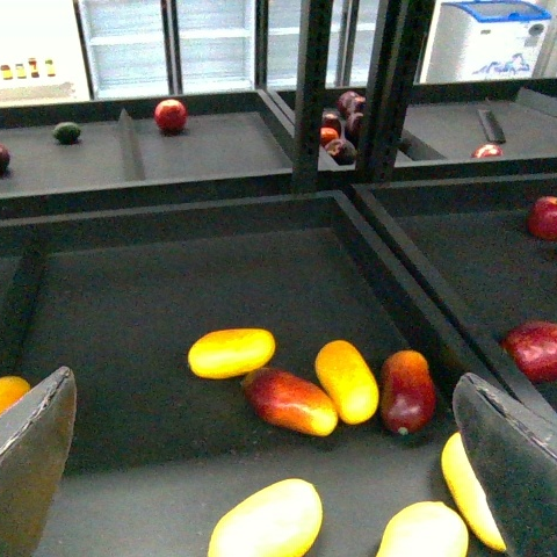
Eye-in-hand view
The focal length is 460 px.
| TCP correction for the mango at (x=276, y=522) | right by 0.037 m / down by 0.326 m |
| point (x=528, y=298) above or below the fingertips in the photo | above |
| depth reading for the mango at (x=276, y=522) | 0.417 m |
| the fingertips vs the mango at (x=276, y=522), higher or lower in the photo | higher |
